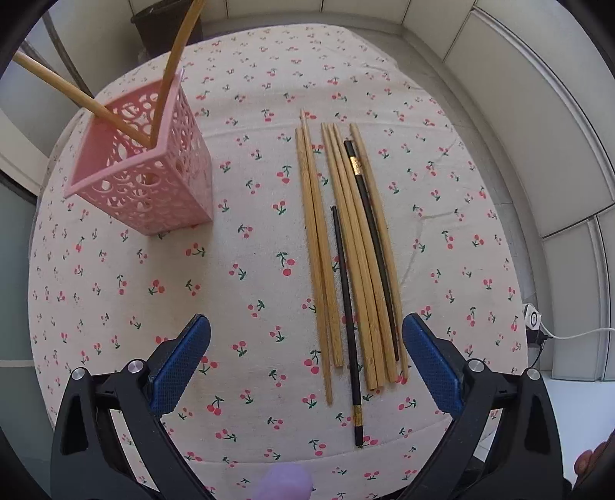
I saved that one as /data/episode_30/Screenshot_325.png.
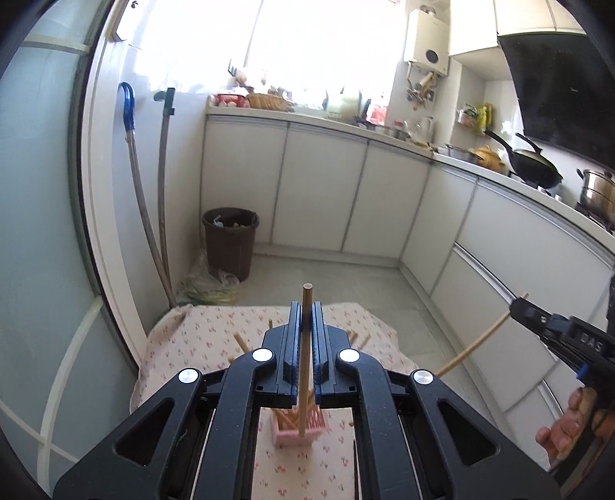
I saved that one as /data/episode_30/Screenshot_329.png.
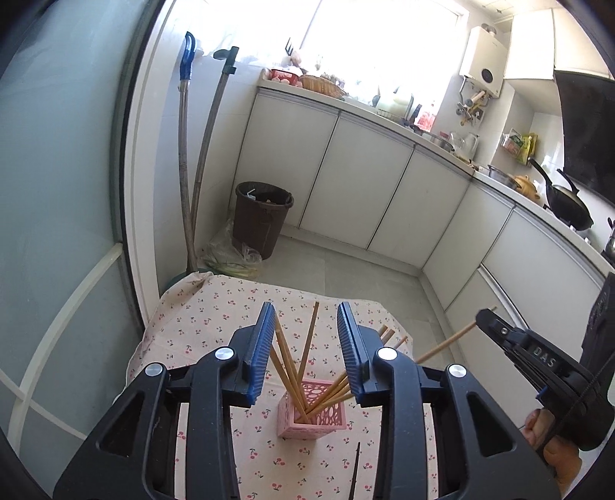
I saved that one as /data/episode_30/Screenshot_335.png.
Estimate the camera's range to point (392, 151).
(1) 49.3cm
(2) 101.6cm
2
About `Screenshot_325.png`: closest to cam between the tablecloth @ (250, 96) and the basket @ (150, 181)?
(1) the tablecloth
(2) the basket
2
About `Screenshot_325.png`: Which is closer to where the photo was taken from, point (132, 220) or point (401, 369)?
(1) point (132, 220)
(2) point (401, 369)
1
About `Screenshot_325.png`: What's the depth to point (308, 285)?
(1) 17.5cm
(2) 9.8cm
1
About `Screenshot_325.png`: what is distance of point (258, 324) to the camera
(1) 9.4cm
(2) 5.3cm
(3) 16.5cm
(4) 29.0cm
3
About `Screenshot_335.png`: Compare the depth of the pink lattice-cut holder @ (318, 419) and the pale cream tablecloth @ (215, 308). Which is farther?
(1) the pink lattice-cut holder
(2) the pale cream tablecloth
2
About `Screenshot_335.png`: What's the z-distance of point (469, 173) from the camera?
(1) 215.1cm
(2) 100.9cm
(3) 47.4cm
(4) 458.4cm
2
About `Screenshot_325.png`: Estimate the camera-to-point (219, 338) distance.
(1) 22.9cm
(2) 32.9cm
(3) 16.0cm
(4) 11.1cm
3
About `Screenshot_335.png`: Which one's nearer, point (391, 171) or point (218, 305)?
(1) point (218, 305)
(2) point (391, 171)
1
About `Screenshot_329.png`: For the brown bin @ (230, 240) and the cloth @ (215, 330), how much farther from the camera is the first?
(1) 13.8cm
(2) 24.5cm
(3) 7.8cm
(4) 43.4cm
4
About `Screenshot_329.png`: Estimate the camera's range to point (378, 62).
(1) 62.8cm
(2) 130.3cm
2
